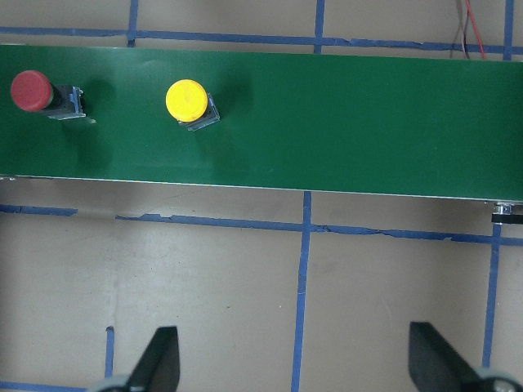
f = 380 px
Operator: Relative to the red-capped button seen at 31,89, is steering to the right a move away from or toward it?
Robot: Away from
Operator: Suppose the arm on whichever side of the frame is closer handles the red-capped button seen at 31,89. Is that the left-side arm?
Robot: Yes
